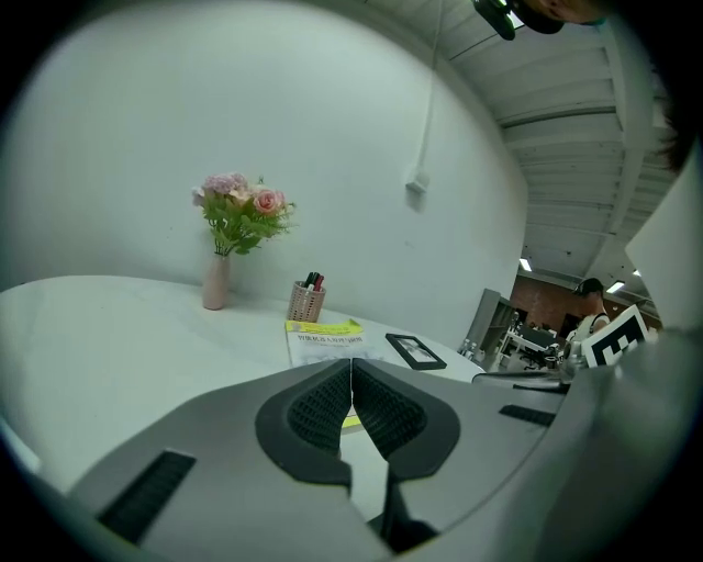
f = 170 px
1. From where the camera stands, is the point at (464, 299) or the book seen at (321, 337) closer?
Pretty sure it's the book seen at (321, 337).
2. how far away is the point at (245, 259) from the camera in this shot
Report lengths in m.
Estimated at 0.451 m.
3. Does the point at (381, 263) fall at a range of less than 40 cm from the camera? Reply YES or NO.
NO
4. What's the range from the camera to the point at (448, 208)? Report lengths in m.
About 0.772 m.
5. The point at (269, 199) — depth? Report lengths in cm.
27.2 cm, roughly.
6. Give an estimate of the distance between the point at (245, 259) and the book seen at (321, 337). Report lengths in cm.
Somewhere around 33.1 cm.
